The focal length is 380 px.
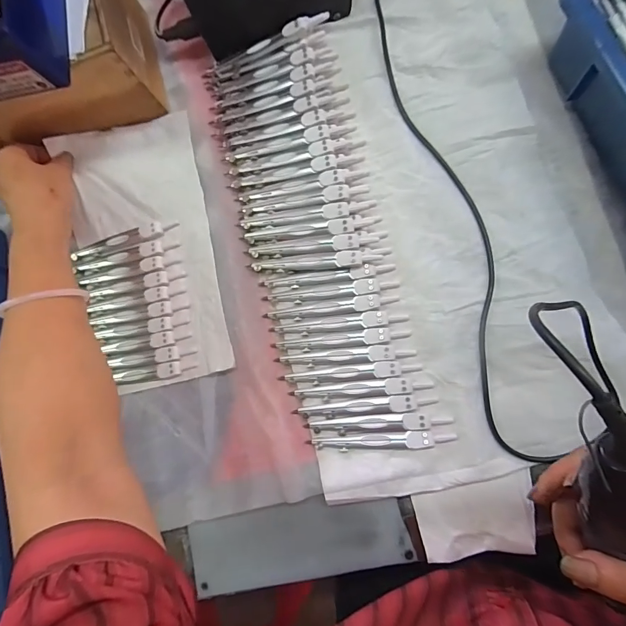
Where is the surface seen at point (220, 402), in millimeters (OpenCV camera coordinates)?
(-92, 89, 378)

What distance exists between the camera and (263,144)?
15.35 inches

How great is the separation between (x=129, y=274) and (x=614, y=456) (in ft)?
1.364

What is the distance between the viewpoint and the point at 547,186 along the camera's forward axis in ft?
1.153

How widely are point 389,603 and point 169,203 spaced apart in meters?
0.400

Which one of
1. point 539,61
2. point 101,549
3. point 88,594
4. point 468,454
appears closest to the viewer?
point 88,594

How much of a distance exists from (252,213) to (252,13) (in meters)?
0.184

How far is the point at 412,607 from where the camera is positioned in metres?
0.274

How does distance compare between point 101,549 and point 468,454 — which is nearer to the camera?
point 101,549

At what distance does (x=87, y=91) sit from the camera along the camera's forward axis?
353 mm

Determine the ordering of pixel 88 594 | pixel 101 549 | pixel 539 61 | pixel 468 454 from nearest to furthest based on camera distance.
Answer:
1. pixel 88 594
2. pixel 101 549
3. pixel 468 454
4. pixel 539 61

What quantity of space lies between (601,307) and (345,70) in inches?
13.03

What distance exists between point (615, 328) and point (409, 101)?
0.279m

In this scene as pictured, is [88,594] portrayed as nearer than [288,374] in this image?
Yes

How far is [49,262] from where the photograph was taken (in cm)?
31.4

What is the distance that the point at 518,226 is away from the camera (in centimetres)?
35.2

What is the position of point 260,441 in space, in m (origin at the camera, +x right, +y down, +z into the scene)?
(-0.048, 0.118, 0.353)

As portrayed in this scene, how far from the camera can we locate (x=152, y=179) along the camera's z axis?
40.8 cm

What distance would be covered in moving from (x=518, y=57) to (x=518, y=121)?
0.065 metres

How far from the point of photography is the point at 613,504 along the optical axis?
18.0 cm

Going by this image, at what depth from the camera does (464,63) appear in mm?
364

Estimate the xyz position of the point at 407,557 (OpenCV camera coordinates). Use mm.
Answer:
(82, 211, 329)
